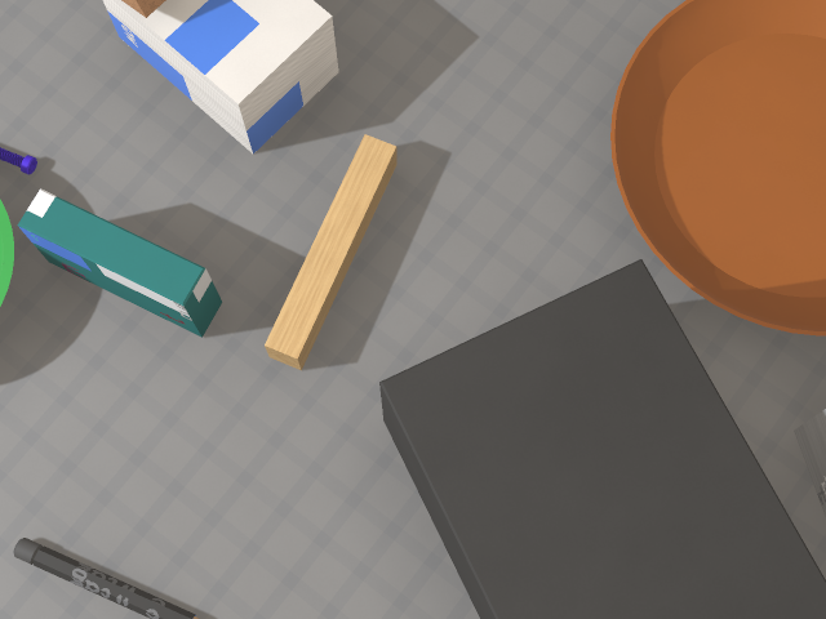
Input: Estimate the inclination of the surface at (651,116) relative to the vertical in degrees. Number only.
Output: 55
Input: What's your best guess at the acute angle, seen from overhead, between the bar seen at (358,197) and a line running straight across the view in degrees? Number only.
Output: 67
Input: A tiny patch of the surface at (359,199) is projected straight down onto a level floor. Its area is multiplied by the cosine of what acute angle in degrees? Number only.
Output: 0
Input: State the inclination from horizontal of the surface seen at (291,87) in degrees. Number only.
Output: 90
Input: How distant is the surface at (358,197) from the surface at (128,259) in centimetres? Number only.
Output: 9.6
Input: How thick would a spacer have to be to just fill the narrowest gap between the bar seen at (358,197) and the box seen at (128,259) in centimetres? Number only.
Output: 2.7
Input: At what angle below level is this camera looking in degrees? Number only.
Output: 73
